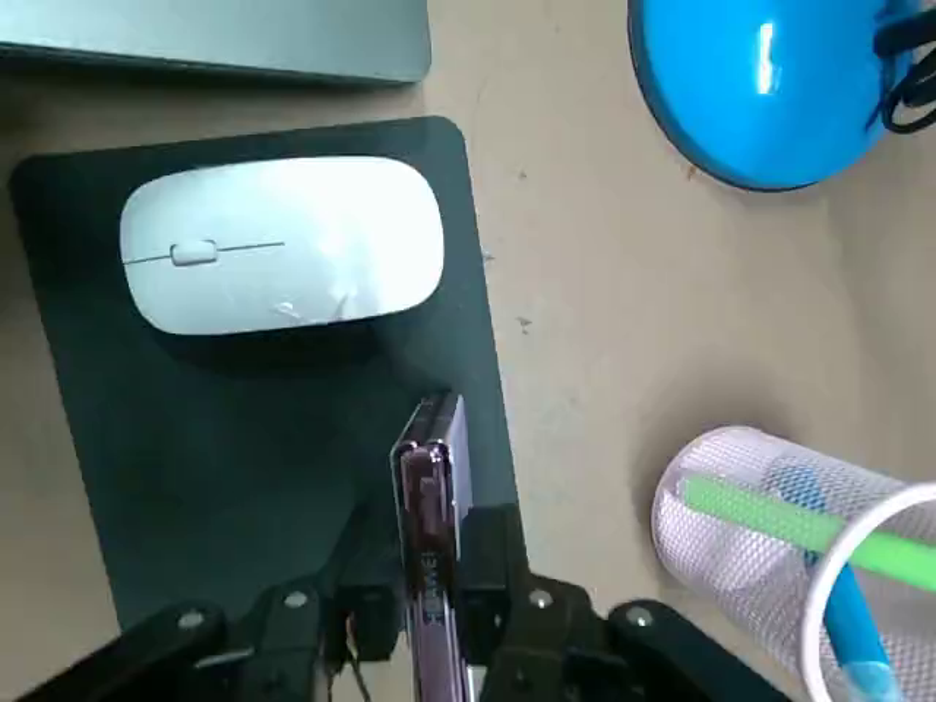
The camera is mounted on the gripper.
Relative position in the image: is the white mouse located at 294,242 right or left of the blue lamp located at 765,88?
left

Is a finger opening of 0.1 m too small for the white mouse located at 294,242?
no

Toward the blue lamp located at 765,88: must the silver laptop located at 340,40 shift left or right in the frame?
right

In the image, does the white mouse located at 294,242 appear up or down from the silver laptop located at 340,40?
down

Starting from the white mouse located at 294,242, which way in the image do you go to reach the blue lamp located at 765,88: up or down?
up

